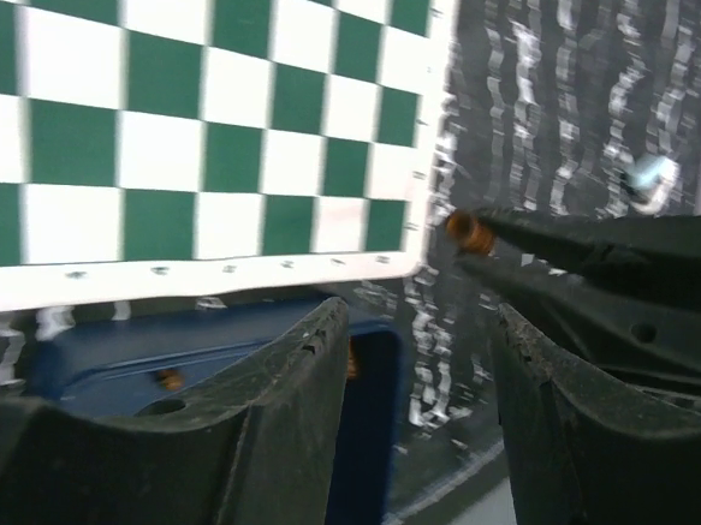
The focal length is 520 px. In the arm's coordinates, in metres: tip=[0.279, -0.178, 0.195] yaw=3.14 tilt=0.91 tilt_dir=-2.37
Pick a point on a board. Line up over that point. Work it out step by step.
Board: at (185, 99)
Spot straight below the gripper: (194, 209)
Gap right in the picture ≈ 0.003 m
Gap up in the picture ≈ 0.057 m
Picture right, in the arm's axes = (cos(yaw), sin(yaw)) = (cos(3.14), sin(3.14)) = (-1.000, 0.002)
Picture up, in the arm's axes = (-sin(yaw), cos(yaw)) = (-0.002, -1.000)
Move = gap right · picture right + gap up · picture up = 0.003 · (-1.000, 0.002) + 0.057 · (-0.002, -1.000) = (-0.003, -0.057) m
New position = tip + move = (0.279, -0.178) + (-0.003, -0.057) = (0.276, -0.235) m
Distance to move = √((-0.003)² + (-0.057)²) = 0.057 m
Lined up before the move (within 0.02 m)? 0.057 ≥ 0.02, so no
